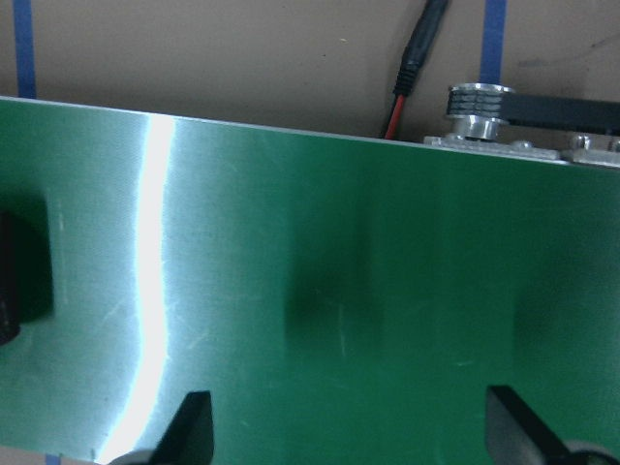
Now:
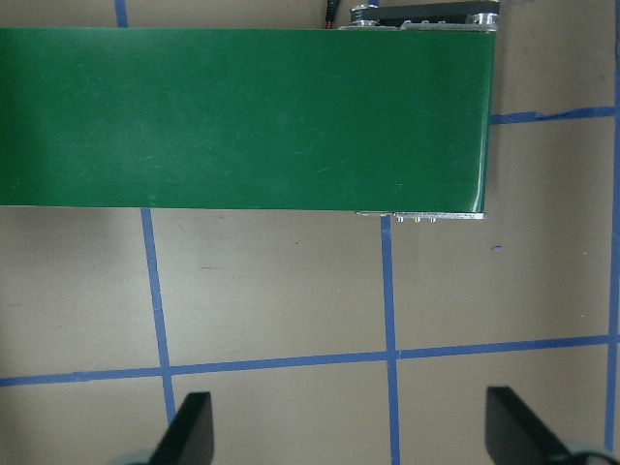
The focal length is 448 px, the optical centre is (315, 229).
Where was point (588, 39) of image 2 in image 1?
out of view
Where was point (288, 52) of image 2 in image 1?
[307, 181]
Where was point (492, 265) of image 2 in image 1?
out of view
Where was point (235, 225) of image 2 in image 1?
hidden
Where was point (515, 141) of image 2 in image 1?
out of view
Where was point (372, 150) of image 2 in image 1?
[464, 401]
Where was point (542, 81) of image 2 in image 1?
out of view
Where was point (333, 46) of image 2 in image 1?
[409, 178]
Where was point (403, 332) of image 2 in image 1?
out of view
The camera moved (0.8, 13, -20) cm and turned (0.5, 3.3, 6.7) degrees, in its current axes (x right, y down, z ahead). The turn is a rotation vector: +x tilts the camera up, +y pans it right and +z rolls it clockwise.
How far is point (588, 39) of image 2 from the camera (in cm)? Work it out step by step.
In image 1: out of view, so can't triangulate
Estimated depth ≈ 43.4 cm
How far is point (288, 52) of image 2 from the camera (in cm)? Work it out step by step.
In image 1: (307, 181)
Lens distortion: small
Corrected for the turn = (307, 181) rotated by (-0.5, -3.3, -6.7) degrees = (276, 188)
Parallax in y = 188 − 52 = 136 px
Pixels from centre = 188 − 229 = -41 px
Depth = (focal length × move down − pixels from centre × move ahead) / parallax = (448 × 13 − (-41) × (-20)) / 136 = (5824 − 820) / 136 = 5004 / 136 = 36.8 cm
